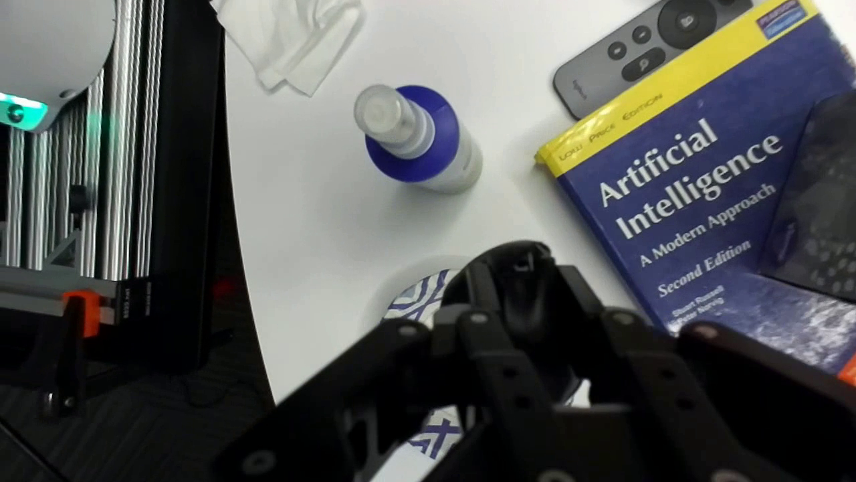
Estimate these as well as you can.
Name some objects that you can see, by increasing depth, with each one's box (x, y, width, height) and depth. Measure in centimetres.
blue textbook: [536, 0, 320, 379], 32.3 cm
gray remote control: [554, 0, 198, 120], 36.3 cm
blue and white coaster: [385, 270, 77, 190], 37.3 cm
white tissue: [211, 0, 151, 96], 40.0 cm

